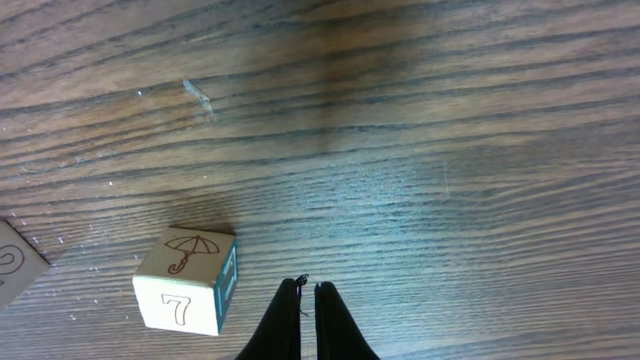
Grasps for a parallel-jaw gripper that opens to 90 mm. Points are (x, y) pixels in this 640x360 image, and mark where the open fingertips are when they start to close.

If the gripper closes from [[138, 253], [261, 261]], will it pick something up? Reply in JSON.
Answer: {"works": true}

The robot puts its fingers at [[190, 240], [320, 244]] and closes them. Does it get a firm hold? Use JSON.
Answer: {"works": false, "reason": "finger_hits_object"}

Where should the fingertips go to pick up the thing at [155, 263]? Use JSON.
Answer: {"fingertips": [[140, 257], [260, 272]]}

